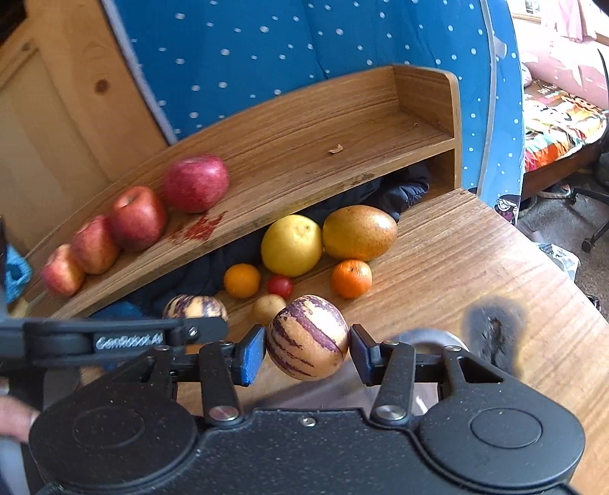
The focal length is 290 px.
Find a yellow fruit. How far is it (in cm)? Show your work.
Position in the image: (292, 248)
Endpoints: (282, 275), (302, 216)
Span in the image = √((302 − 282)² + (275 − 216)²) = 62 px
True span ≈ 5.6 cm
Depth = focal length × true span ÷ span in the image = 290 × 5.6 ÷ 62 = 26.2 cm
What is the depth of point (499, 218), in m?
0.25
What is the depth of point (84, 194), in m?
0.28
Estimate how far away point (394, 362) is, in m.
0.08
